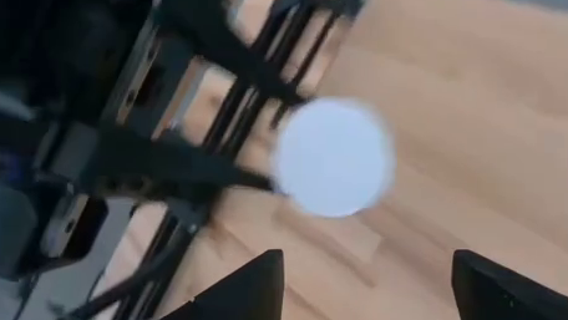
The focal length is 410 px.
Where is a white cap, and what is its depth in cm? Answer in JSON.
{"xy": [333, 160], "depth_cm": 15.6}
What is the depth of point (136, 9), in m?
0.165
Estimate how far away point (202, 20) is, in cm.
15.8
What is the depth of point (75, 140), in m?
0.158
